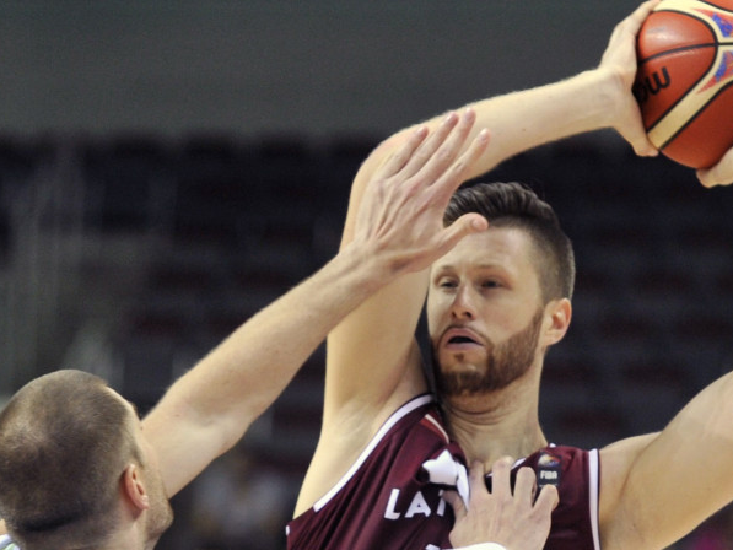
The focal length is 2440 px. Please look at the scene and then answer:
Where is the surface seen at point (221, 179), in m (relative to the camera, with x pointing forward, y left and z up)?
(20.41, 1.21, 0.80)

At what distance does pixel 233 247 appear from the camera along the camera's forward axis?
63.9 ft

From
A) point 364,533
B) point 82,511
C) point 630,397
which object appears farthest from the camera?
point 630,397

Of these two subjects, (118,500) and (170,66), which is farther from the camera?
(170,66)

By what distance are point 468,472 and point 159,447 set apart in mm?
910

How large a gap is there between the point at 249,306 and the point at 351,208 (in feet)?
42.2

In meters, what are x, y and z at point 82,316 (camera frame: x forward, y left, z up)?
(18.92, 2.20, -0.32)

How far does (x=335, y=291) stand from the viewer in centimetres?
486

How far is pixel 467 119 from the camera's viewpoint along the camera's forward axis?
16.2ft

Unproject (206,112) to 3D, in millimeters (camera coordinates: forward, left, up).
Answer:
(23086, 1509, 1538)

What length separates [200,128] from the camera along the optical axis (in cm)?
2293

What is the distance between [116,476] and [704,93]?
214cm

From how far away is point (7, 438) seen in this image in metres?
3.99

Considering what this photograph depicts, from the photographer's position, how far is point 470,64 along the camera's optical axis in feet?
75.4

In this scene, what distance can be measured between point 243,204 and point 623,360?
4.05 metres

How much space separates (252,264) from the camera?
62.2 feet

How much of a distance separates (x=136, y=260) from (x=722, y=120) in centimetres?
1456

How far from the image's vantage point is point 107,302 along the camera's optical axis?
765 inches

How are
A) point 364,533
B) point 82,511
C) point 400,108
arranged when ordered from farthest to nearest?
point 400,108 > point 364,533 > point 82,511

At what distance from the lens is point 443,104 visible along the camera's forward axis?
22.6 metres

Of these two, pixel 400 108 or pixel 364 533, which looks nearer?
pixel 364 533

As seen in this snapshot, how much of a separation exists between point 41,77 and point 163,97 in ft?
4.00
